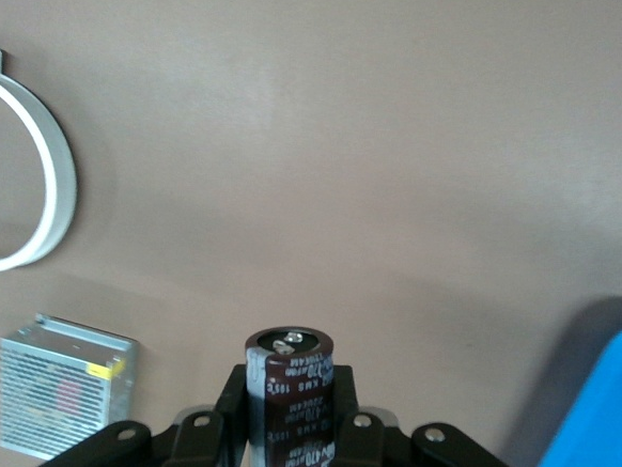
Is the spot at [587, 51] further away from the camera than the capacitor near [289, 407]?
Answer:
Yes
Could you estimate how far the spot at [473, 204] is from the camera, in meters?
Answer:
About 0.298 m
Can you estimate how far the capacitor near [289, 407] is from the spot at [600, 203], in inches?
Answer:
About 10.6 in
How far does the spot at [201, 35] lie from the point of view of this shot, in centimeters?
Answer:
About 30.5 cm
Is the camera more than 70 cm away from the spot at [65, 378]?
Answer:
No
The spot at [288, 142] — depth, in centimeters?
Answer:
About 31.0 cm
